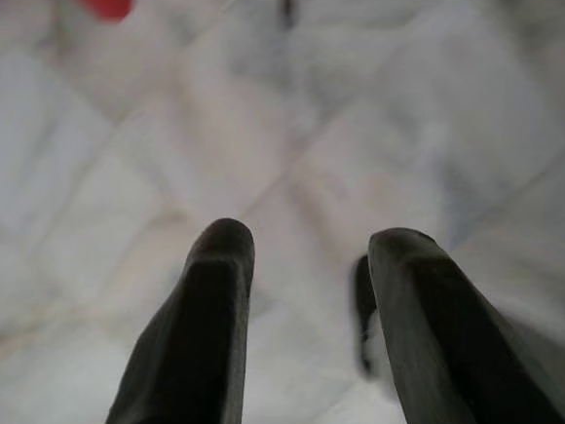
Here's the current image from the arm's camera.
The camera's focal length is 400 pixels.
Distance between the spot at (46, 228) and the spot at (13, 399) please
(in cm)

About 32.9 centimeters apart.

Quick one: depth of the spot at (13, 399) (cm)?

About 72.8 centimeters from the camera.

am i right that the spot at (298, 94) is further from camera than the spot at (131, 61)

no

Which is closer to where the photo was taken from, the spot at (56, 210) or the spot at (382, 300)?

The spot at (382, 300), I think.

